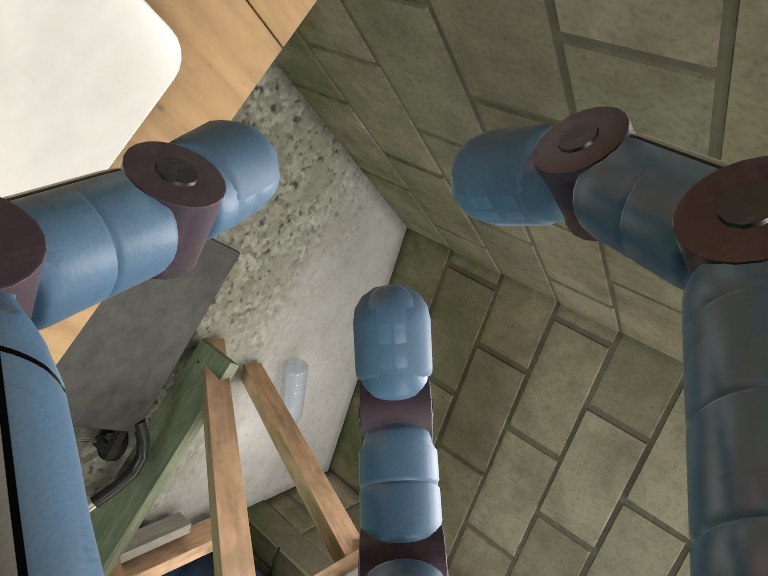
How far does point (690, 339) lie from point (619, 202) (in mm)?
27

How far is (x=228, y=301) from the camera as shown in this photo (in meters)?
1.697

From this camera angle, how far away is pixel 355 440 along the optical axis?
7.992 feet

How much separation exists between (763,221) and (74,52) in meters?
0.344

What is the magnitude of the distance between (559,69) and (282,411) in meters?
1.172

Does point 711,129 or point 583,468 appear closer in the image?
point 711,129

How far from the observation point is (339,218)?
1.904 metres

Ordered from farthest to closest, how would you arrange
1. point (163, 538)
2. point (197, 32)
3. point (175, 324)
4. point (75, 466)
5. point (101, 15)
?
point (163, 538), point (175, 324), point (197, 32), point (101, 15), point (75, 466)

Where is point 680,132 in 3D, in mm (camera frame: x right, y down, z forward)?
(377, -198, 799)

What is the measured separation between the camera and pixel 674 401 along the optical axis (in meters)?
1.725

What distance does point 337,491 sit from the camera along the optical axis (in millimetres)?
2436

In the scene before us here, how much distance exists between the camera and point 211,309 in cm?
166.1

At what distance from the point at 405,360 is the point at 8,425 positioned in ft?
0.298

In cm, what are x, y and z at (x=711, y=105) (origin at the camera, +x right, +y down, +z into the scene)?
(37.8, -21.1, 72.6)

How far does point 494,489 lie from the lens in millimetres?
2083

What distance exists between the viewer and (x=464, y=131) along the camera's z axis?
1.185 meters

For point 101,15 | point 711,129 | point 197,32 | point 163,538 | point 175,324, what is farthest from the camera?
point 163,538

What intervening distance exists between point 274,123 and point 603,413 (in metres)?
1.234

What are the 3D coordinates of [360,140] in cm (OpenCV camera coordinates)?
(-6.0, -37.9, 161.5)

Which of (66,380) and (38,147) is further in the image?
(66,380)

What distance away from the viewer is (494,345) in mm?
2039

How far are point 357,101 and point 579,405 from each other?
111.6 centimetres
